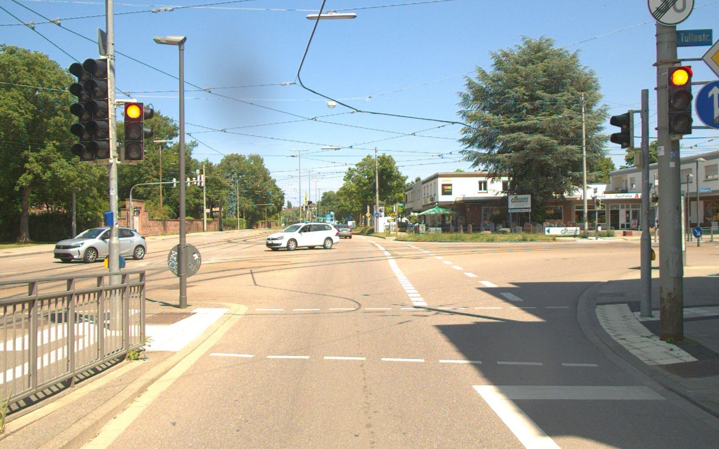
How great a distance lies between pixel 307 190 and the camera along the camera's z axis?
6569 centimetres

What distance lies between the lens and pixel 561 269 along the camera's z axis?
68.2ft

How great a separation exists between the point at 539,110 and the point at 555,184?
683 cm

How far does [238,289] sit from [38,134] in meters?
41.7

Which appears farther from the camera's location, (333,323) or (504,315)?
(504,315)

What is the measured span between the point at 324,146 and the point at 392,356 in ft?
158

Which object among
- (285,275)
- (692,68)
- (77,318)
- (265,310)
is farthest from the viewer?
(285,275)

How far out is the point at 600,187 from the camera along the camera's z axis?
7954cm

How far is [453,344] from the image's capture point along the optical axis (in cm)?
841

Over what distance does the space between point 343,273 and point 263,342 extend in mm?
11132

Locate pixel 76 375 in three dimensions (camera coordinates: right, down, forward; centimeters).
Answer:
(-247, 125, 565)

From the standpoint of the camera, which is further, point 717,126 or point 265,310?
point 265,310

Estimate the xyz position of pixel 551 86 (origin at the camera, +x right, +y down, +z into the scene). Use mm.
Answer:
(18417, -12673, 62380)

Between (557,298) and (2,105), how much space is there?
1713 inches

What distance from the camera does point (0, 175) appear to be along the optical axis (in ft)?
152

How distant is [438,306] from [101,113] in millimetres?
6593

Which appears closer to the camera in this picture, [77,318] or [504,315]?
[77,318]

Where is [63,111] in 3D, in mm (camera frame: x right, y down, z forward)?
(-22388, -8169, 49154)

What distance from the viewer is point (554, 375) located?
22.2 ft

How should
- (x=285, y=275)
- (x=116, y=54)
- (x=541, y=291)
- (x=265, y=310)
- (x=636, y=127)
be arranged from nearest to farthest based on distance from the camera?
1. (x=116, y=54)
2. (x=636, y=127)
3. (x=265, y=310)
4. (x=541, y=291)
5. (x=285, y=275)

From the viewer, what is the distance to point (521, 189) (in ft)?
212

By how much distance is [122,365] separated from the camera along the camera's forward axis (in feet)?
22.7

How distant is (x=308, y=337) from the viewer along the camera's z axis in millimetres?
9042
